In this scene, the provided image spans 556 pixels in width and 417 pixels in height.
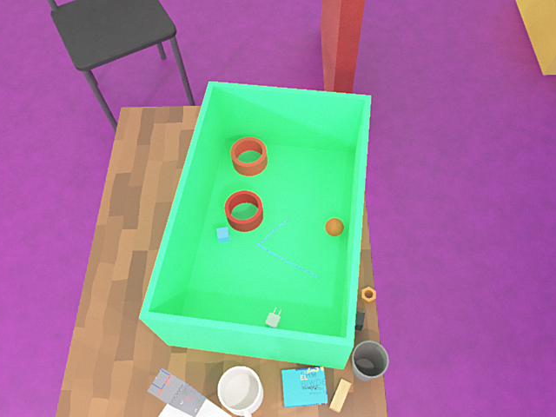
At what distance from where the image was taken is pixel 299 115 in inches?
47.67

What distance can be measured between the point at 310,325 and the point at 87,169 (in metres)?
1.536

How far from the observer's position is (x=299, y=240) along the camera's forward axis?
118.8 cm

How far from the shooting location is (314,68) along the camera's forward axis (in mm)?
2452

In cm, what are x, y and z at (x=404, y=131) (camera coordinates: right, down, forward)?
(60.4, -36.7, 222.9)

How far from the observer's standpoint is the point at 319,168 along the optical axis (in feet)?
4.232

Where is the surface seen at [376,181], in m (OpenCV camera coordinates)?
(0.444, -0.123, 2.101)

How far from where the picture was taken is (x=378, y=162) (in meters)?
2.149

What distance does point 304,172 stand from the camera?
1.286 metres

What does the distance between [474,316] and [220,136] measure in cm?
120.8

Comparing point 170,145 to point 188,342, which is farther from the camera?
point 170,145

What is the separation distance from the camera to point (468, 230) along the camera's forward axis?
1964 millimetres

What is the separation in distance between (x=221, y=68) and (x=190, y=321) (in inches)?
73.47

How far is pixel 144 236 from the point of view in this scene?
1214 mm

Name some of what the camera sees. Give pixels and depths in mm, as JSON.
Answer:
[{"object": "plug", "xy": [273, 321], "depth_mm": 1064}, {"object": "cup", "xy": [369, 360], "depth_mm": 1036}, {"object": "box", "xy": [304, 387], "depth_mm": 995}, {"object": "ball", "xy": [334, 227], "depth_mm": 1152}]

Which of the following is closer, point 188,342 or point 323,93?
point 188,342

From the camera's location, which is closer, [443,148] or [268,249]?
[268,249]

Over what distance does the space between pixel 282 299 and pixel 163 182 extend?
1.540 ft
